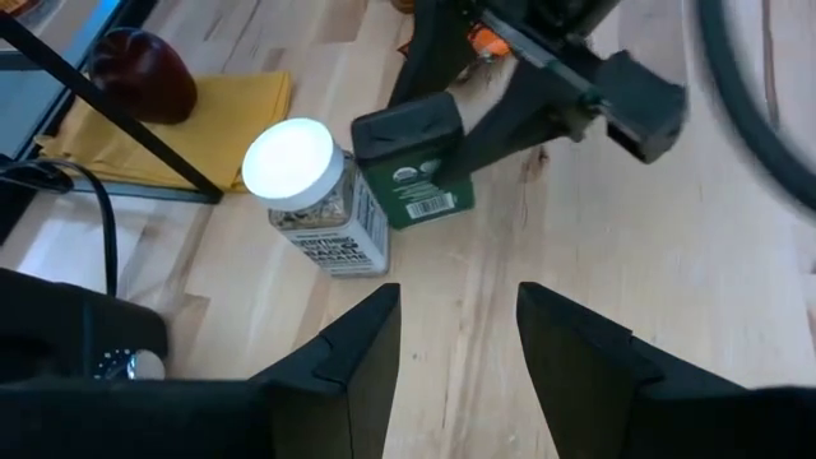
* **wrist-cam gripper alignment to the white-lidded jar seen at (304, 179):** left 5.7 cm, up 1.6 cm
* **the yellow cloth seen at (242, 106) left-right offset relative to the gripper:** left 15.9 cm
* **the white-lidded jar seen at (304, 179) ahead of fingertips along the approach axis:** 8.1 cm
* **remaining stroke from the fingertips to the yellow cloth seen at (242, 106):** 27.8 cm
